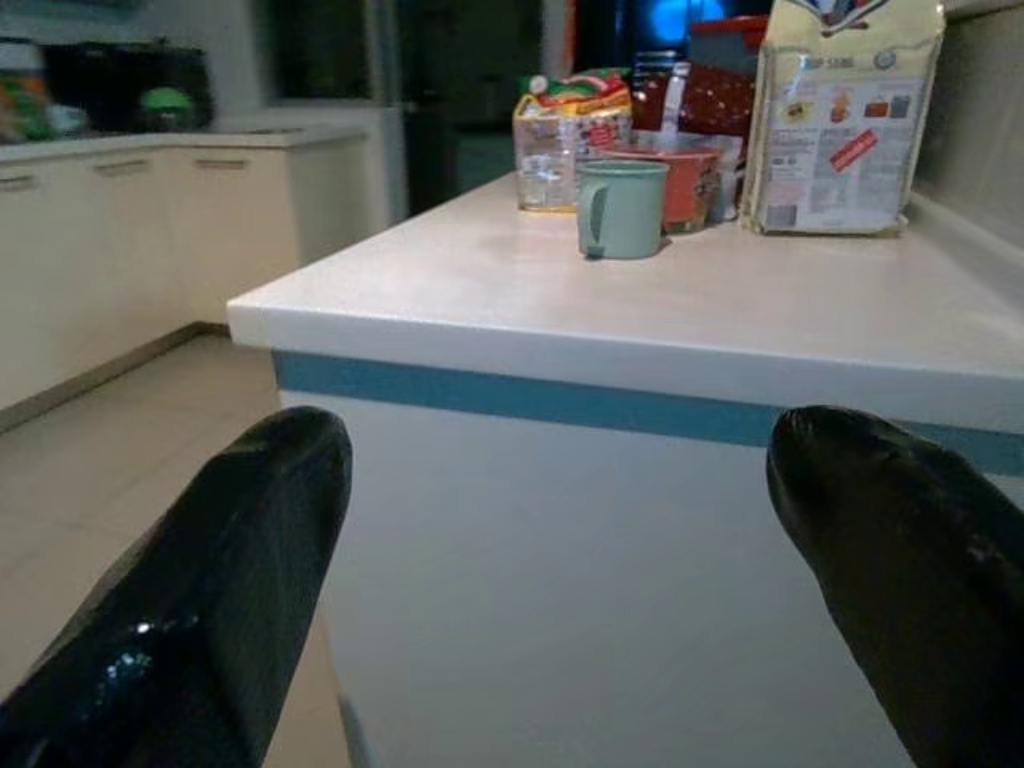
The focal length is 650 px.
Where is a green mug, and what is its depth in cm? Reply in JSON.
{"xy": [620, 205], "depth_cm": 55.7}
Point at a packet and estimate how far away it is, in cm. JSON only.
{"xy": [840, 114], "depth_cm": 60.0}
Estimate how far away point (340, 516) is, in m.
0.098
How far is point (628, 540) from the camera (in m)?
0.457
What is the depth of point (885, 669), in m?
0.077
